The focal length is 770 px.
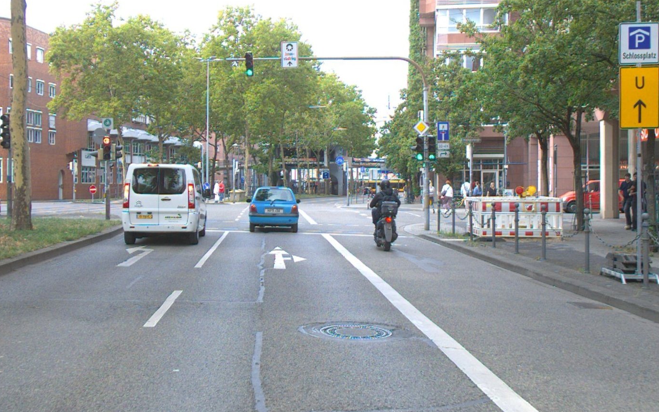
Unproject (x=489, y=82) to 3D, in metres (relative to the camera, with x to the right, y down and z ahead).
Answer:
(5.14, -3.77, 24.90)

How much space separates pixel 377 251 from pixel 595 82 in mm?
5999

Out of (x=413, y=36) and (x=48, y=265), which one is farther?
(x=413, y=36)

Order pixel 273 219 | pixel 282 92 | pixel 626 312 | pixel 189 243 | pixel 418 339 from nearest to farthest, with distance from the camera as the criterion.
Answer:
pixel 418 339 → pixel 626 312 → pixel 189 243 → pixel 273 219 → pixel 282 92

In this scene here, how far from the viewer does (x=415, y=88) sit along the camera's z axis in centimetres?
5802

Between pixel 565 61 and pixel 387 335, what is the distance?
1129 cm

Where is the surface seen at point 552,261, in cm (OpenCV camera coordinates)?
(423, 101, 1488)

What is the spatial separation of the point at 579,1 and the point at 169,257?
400 inches

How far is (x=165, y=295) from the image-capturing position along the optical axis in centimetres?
1060

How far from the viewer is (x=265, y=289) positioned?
11.4 m

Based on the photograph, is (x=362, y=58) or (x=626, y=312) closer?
(x=626, y=312)

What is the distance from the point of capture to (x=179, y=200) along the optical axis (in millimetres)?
18591

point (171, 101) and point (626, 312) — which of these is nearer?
point (626, 312)

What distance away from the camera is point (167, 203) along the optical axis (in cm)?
1860

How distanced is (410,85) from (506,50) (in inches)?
1295

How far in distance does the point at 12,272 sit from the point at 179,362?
7267 mm

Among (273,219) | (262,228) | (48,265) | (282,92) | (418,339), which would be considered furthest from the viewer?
(282,92)

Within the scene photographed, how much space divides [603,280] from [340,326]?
5418 millimetres

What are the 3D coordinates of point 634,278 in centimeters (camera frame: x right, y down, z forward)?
(472, 106, 1220)

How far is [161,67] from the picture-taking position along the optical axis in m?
67.4

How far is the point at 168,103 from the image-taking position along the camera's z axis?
7568cm

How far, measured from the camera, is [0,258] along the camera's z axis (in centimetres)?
1320

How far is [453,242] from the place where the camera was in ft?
66.1
